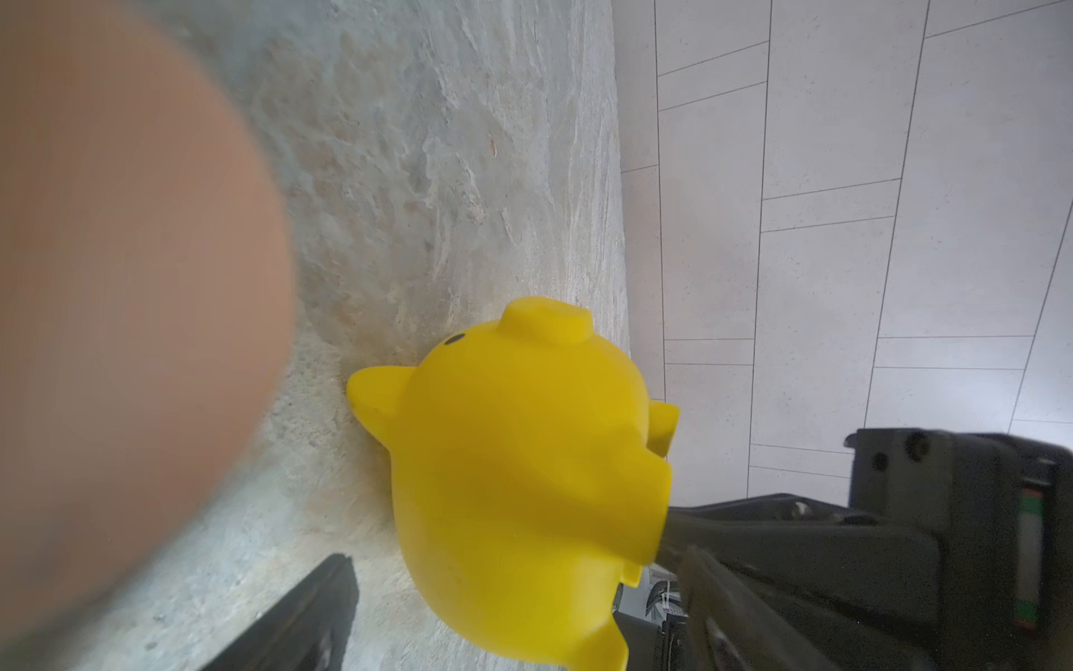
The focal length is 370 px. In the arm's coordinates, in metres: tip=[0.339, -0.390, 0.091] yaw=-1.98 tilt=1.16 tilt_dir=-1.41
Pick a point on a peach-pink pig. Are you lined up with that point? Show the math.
Peach-pink pig: pixel (134, 325)
Where the gripper would land, going straight down: (446, 546)
Error right in the picture ≈ -0.053 m
Error up in the picture ≈ 0.056 m
Picture right, in the arm's axes = (cos(yaw), sin(yaw)) = (cos(-1.98), sin(-1.98)) = (-0.398, -0.917)
Picture up, in the arm's axes = (-sin(yaw), cos(yaw)) = (0.917, -0.398)
Move = error right * picture right + error up * picture up = -0.053 * (-0.398, -0.917) + 0.056 * (0.917, -0.398) = (0.072, 0.026) m
Target = tip + move = (0.339, -0.390) + (0.072, 0.026) = (0.411, -0.364) m
Distance to move = sqrt(0.072^2 + 0.026^2) = 0.077 m
Lined up (within 0.02 m)? 0.077 >= 0.02, so no
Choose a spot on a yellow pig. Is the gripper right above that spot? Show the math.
Yellow pig: pixel (522, 476)
Where the gripper would land, going straight down: (446, 546)
Error right in the picture ≈ 0.005 m
Error up in the picture ≈ 0.019 m
Picture right, in the arm's axes = (cos(yaw), sin(yaw)) = (cos(-1.98), sin(-1.98)) = (-0.398, -0.917)
Picture up, in the arm's axes = (-sin(yaw), cos(yaw)) = (0.917, -0.398)
Move = error right * picture right + error up * picture up = 0.005 * (-0.398, -0.917) + 0.019 * (0.917, -0.398) = (0.015, -0.012) m
Target = tip + move = (0.339, -0.390) + (0.015, -0.012) = (0.354, -0.402) m
Distance to move = sqrt(0.015^2 + (-0.012)^2) = 0.019 m
Lined up (within 0.02 m)? 0.019 < 0.02, so yes
